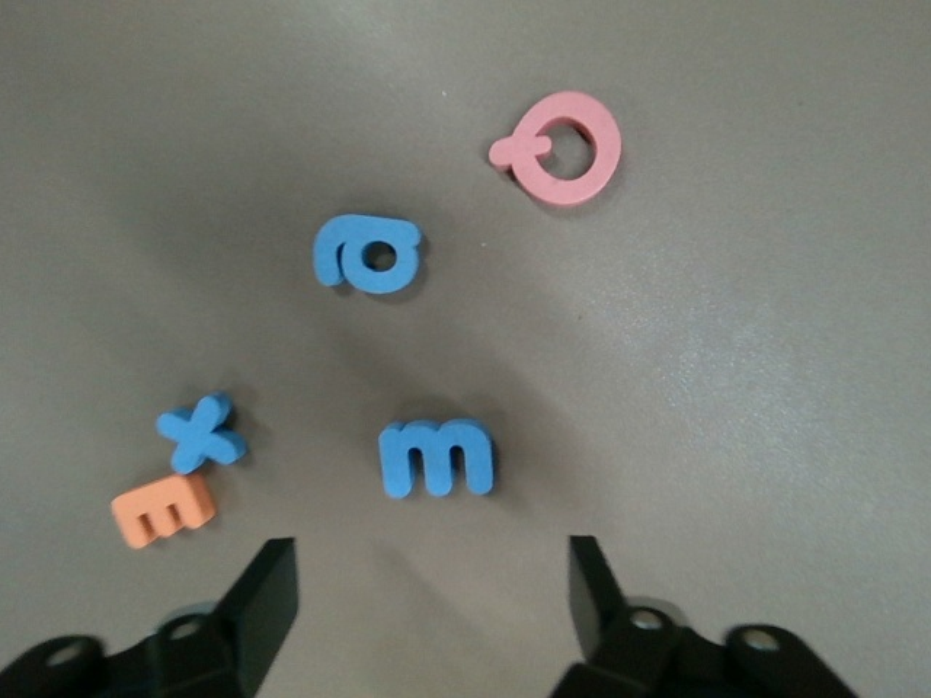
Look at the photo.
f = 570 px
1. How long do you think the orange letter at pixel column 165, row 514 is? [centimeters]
3.4 cm
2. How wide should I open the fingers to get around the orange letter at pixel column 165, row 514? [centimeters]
2.0 cm
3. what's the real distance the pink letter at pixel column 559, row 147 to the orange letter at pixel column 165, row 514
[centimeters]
18.1 cm
